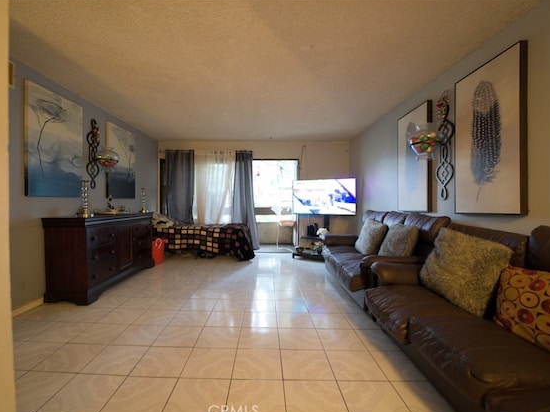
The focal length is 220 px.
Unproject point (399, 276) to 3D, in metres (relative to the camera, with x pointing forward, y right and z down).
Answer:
(1.83, 0.97, 0.56)

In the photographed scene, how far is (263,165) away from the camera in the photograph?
5627 mm

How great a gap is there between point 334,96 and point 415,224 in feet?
5.73

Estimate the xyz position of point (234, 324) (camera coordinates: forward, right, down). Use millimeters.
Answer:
(1910, -366, 1030)

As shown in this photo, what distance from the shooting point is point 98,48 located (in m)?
1.79

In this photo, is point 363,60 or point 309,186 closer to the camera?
point 363,60

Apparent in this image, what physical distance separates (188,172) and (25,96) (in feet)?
9.04

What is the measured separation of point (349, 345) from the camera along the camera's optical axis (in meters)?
1.71

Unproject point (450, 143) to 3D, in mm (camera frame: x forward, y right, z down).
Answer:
(2244, 1641, -591)

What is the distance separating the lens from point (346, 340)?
177 cm

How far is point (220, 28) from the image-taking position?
1.64 metres

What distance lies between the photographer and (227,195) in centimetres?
474

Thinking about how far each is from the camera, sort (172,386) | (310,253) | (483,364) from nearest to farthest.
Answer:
(483,364) < (172,386) < (310,253)

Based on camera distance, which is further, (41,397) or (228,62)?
(228,62)

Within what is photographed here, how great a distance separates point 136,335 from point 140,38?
2.35 metres

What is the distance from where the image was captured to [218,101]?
2.86 metres

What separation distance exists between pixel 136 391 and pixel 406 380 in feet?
5.25

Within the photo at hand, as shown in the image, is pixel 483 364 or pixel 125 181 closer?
pixel 483 364

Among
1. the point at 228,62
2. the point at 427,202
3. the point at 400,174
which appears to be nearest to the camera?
the point at 228,62

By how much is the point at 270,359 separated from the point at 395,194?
2656 millimetres

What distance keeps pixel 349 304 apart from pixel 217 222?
3147 mm

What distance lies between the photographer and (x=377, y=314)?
5.27 feet

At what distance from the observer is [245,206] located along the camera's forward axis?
471 centimetres
